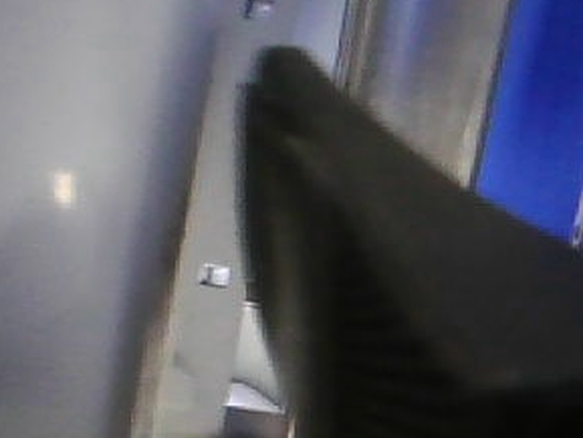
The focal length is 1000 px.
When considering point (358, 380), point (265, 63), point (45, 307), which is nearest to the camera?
point (358, 380)

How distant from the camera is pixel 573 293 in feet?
0.226

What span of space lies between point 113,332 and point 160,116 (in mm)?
34

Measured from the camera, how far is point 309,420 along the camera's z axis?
9.9cm

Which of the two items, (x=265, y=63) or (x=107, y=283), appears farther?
(x=107, y=283)

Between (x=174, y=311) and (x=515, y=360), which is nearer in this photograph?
(x=515, y=360)

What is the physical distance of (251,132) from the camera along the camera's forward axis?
11.4 centimetres

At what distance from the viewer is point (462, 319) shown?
0.065 metres

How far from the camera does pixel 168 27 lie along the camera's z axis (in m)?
0.156

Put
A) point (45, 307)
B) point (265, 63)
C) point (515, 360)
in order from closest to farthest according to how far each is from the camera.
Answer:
point (515, 360) < point (265, 63) < point (45, 307)

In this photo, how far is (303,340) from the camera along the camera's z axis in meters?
0.100

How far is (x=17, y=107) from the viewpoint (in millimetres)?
172

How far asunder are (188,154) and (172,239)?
0.044 ft

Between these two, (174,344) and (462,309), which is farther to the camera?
(174,344)

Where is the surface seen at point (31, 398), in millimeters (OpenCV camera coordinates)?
(-37, 26, 145)

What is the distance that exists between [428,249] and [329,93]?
0.034 m

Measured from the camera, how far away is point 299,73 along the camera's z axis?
0.357 ft

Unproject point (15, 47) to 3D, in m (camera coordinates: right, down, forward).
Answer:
(-0.051, -0.032, 0.186)

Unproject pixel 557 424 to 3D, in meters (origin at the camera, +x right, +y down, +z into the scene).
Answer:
(0.016, 0.012, 0.059)

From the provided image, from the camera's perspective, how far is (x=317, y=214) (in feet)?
0.298

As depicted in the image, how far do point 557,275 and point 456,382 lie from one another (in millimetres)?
17

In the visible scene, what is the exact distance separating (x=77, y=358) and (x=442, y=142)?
8.0 cm
